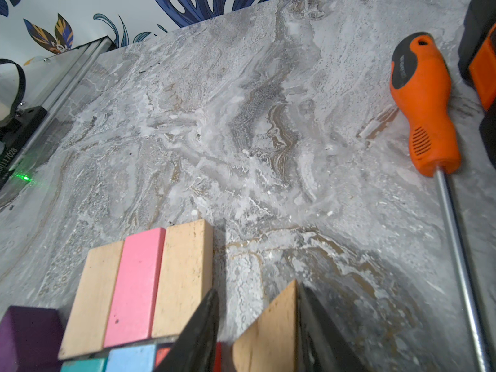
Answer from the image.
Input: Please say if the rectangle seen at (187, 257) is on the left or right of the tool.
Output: left
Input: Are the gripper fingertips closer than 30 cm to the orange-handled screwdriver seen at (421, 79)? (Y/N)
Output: Y
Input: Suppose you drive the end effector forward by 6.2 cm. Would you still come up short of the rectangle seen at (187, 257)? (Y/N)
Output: N
